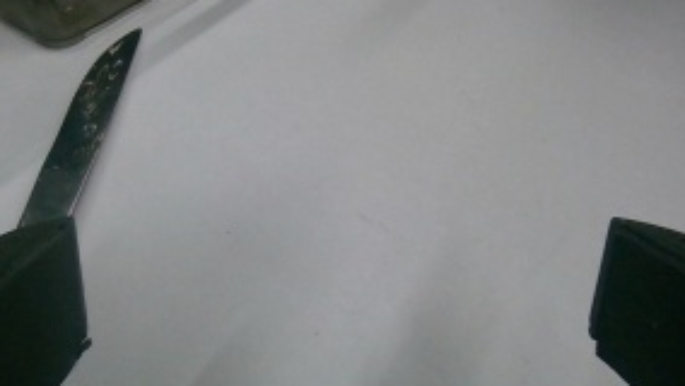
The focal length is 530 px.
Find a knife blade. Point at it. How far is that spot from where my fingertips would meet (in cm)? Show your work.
Where the fingertips would meet: at (334, 235), depth ≈ 11.4 cm
Knife blade: at (85, 129), depth ≈ 17.3 cm
Forward = object depth - fingertip depth = 17.3 - 11.4 = 5.9 cm
Right of the fingertips ≈ -7.7 cm
Down from the fingertips ≈ -3.1 cm
Distance = sqrt(forward^2 + right^2 + down^2) = sqrt(5.9^2 + (-7.7)^2 + (-3.1)^2) = 10.2 cm
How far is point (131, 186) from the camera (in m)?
0.161
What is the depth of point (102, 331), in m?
0.132
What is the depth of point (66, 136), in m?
0.169
